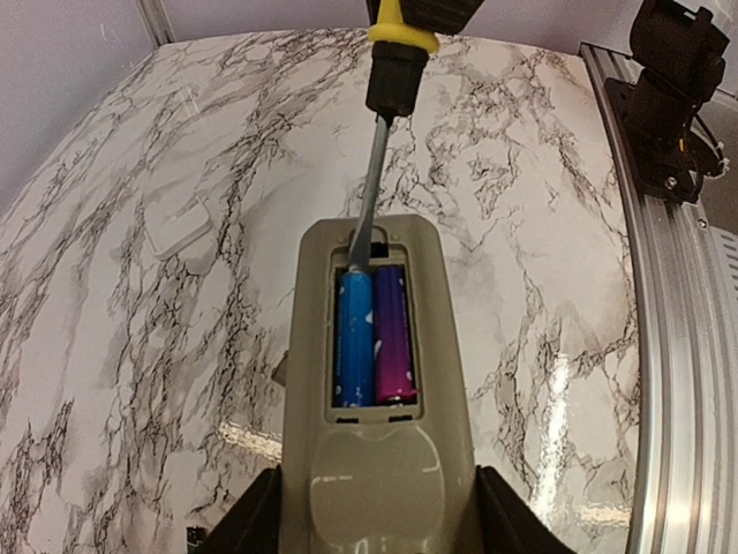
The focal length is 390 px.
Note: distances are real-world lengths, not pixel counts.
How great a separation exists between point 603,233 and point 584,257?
34 millimetres

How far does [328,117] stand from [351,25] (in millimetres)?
267

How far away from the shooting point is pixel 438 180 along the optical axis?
302 millimetres

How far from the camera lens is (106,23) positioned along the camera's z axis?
44.3 cm

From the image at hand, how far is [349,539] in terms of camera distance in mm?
72

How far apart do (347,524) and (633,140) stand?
1.308 ft

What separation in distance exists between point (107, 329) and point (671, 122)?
523mm

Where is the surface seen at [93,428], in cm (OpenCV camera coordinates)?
(-19.9, 10.1, 21.3)

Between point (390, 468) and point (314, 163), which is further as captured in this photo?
point (314, 163)

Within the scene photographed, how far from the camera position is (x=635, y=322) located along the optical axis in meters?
0.23

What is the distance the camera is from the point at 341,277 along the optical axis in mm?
117

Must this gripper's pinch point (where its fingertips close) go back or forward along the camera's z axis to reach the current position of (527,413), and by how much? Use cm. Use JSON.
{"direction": "forward", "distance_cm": 11.3}

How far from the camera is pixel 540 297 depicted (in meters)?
0.24

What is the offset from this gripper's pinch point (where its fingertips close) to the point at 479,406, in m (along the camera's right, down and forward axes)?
(0.058, 0.016, 0.118)

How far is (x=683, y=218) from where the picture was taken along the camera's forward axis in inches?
10.59

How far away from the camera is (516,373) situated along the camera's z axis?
0.22m

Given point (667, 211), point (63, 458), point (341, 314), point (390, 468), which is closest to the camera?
point (390, 468)

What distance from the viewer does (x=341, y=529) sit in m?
0.07

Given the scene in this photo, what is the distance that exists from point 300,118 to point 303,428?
0.34 meters

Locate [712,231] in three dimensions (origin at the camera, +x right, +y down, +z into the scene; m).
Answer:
(0.303, -0.048, 0.259)

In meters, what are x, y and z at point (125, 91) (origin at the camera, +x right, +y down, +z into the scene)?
(-0.386, -0.297, 0.464)

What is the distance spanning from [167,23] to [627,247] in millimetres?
801

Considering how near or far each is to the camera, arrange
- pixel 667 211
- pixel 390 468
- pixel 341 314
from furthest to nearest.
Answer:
pixel 667 211 → pixel 341 314 → pixel 390 468

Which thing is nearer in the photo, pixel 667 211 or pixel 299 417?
pixel 299 417

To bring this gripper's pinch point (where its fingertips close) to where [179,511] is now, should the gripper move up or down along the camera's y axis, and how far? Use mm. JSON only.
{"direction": "down", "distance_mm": 82}

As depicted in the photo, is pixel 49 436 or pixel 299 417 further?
pixel 49 436

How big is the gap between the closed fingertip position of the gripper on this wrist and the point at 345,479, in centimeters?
1.8
